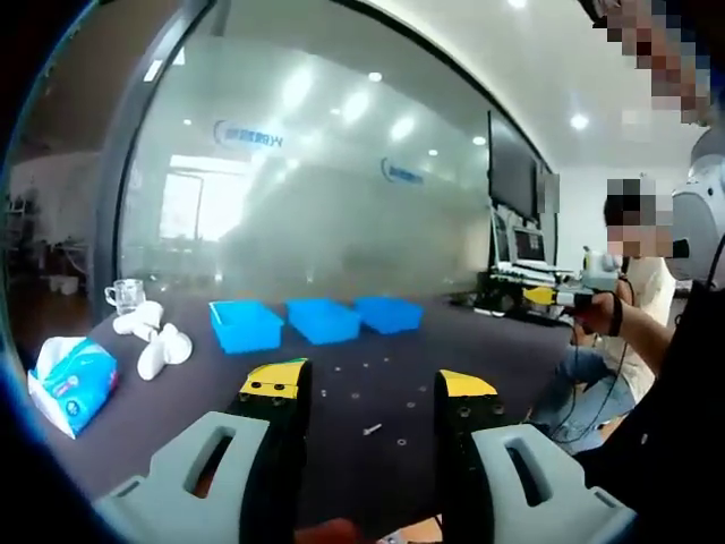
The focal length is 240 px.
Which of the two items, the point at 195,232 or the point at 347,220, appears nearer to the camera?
the point at 195,232

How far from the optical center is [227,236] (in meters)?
0.629

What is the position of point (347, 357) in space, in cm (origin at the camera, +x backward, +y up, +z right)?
(-40.9, -16.7, -3.9)

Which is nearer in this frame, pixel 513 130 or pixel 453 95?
pixel 453 95

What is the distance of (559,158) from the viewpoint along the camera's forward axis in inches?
88.56

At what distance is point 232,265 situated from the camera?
0.647 metres

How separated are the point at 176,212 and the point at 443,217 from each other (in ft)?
3.741

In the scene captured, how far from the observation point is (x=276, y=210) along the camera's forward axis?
709mm

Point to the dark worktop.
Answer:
(170, 408)

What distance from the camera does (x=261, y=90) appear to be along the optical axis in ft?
1.980

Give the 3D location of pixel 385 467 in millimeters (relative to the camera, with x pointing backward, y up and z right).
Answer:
(-160, -185, 15)

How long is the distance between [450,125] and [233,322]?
4.554 feet

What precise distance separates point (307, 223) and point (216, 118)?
0.489 metres

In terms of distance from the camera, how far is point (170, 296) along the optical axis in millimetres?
536

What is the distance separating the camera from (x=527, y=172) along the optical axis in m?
0.975

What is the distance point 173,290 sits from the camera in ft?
1.775

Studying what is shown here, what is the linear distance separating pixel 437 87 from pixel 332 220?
1.057m

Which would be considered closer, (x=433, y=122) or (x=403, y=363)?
(x=403, y=363)
